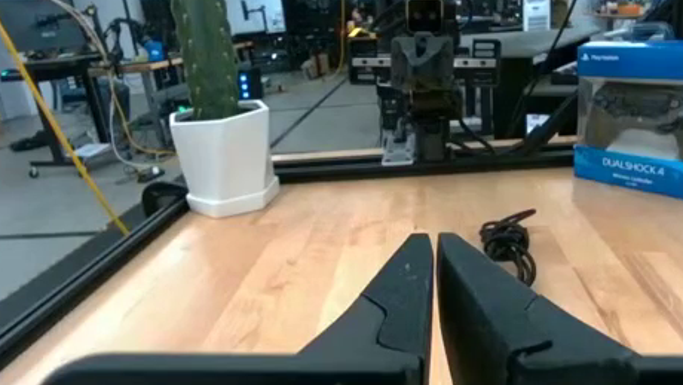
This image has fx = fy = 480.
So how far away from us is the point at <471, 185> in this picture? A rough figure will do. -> Maybe 69 centimeters.
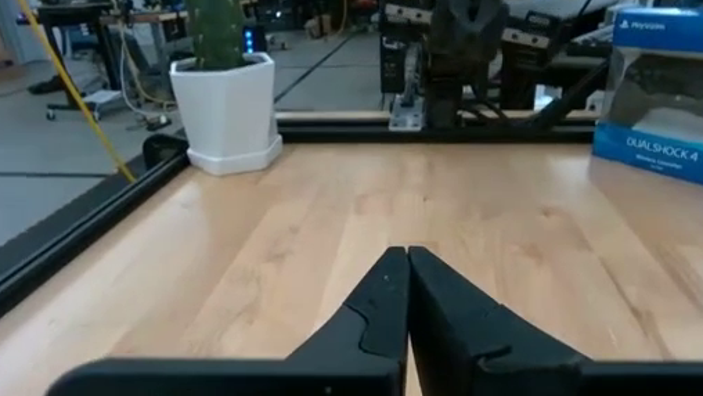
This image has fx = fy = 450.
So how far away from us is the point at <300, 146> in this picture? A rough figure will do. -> Maybe 69 centimeters.
